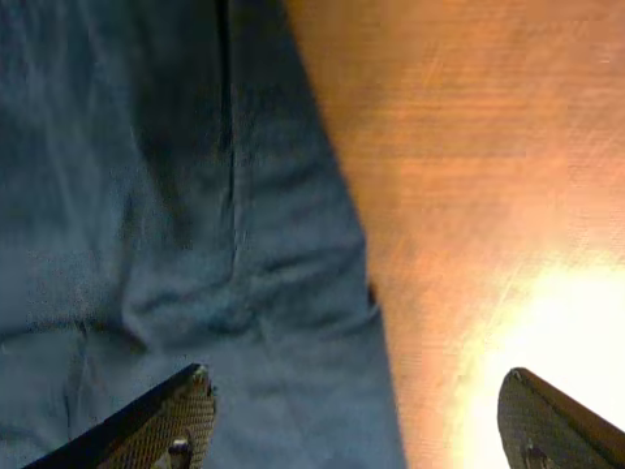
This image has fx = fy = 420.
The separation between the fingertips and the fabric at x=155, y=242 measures 12.6 centimeters.
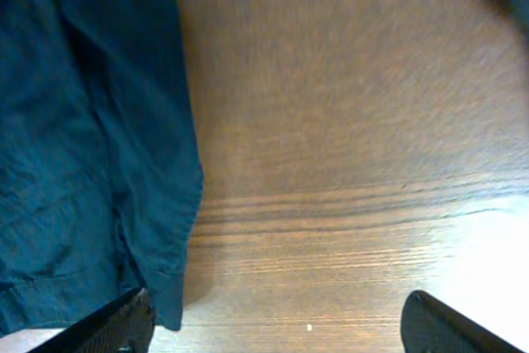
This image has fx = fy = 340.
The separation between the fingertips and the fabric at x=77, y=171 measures 20.3 centimeters.
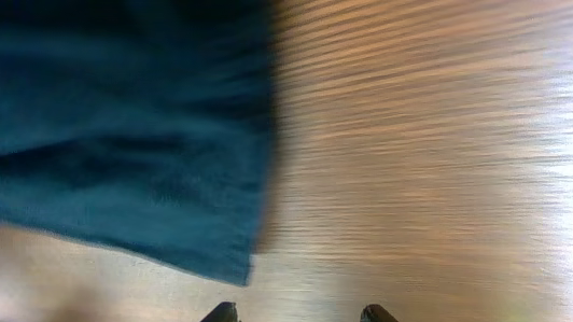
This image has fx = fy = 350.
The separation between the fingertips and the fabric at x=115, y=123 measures 9.8 centimeters.
